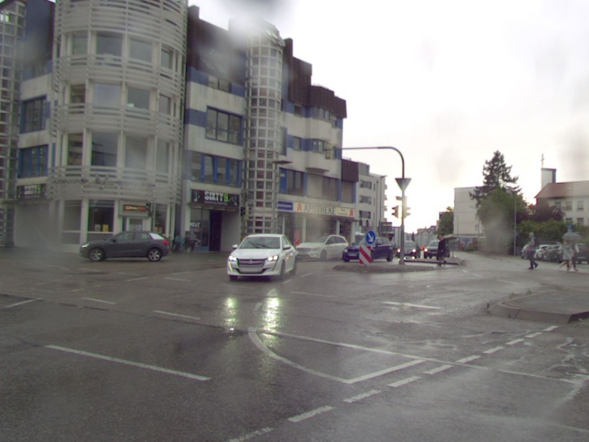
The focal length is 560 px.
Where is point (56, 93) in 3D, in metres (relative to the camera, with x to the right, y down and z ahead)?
(-15.88, -8.46, 40.91)

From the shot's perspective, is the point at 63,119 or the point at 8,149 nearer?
the point at 63,119

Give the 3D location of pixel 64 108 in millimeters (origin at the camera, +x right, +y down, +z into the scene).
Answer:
(-13726, -6606, 36439)

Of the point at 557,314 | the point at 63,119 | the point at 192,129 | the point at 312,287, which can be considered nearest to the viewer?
the point at 557,314

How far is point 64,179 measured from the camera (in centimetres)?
3675

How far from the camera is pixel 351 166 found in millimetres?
55640

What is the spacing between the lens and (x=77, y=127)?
36622 millimetres

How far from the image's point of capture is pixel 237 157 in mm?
44581

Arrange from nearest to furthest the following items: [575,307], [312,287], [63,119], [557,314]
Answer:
1. [557,314]
2. [575,307]
3. [312,287]
4. [63,119]

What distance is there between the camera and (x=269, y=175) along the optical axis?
4538 cm

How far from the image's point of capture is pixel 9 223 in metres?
48.4

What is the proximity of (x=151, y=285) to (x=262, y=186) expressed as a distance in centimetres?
2730

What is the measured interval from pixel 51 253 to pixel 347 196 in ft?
88.9

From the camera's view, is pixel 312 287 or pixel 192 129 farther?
pixel 192 129

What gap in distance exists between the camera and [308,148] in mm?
50363

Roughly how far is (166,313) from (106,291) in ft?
16.1

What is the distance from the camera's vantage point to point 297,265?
20.8m

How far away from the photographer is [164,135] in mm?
38340

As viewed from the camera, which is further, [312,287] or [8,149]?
[8,149]

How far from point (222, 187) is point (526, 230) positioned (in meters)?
45.8

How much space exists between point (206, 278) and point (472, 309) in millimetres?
10976

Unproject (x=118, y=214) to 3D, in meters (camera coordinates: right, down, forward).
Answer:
(-10.45, -0.42, 36.00)

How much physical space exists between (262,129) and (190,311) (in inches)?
1335
